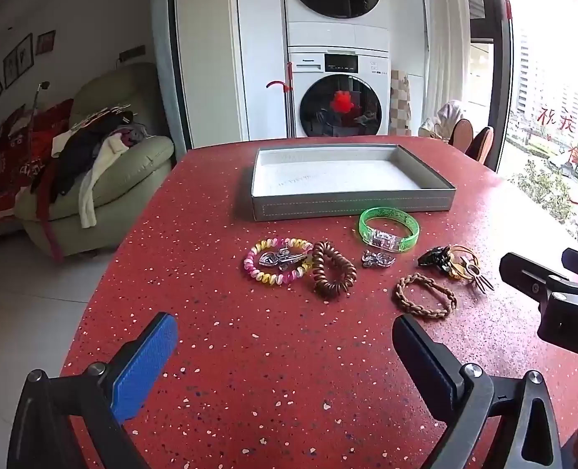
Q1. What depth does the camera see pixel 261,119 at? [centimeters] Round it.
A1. 141

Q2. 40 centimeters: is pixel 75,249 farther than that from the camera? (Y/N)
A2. Y

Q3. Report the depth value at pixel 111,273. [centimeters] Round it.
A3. 25

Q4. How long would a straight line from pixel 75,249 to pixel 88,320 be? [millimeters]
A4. 1163

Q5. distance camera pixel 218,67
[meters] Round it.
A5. 0.96

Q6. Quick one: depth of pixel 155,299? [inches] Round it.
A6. 9

